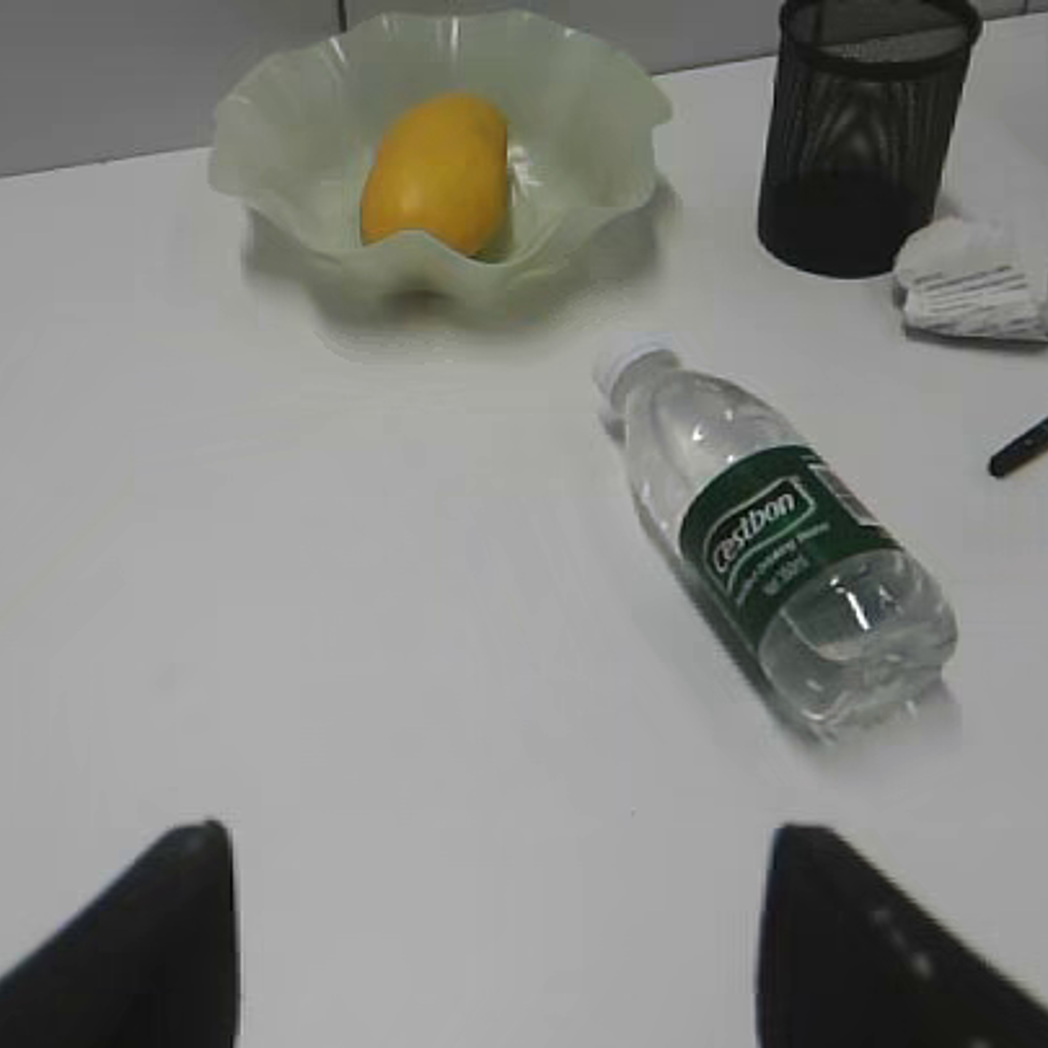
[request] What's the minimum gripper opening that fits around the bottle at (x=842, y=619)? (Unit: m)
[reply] My estimate is 0.056 m.
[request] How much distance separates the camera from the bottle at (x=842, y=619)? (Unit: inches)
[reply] Maybe 15.5 in.
